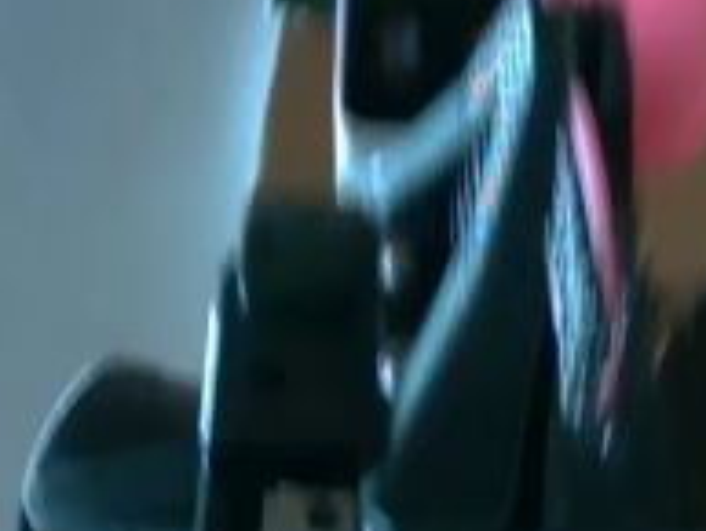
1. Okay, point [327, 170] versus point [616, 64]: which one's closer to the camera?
Point [616, 64]
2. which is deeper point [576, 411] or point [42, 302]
Point [42, 302]
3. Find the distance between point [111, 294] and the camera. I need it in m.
2.26 meters
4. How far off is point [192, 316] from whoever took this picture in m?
2.22 meters
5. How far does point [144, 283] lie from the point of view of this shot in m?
2.24 meters
